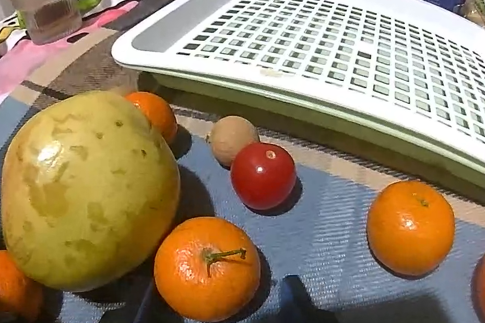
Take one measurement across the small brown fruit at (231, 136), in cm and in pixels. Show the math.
True size: about 2.4 cm
Edges: (213, 152), (249, 121)
Size in the image = sqrt((249 - 213)^2 + (152 - 121)^2) = 48 px
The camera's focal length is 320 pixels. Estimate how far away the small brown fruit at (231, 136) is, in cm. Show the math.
Depth = focal length * true size / size in the image = 320 * 2.4 / 48 = 16.0 cm
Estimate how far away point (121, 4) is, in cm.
32.5
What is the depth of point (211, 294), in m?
0.103
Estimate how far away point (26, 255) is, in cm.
9.6
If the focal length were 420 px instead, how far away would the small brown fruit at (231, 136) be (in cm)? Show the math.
Depth = focal length * true size / size in the image = 420 * 2.4 / 48 = 21.0 cm
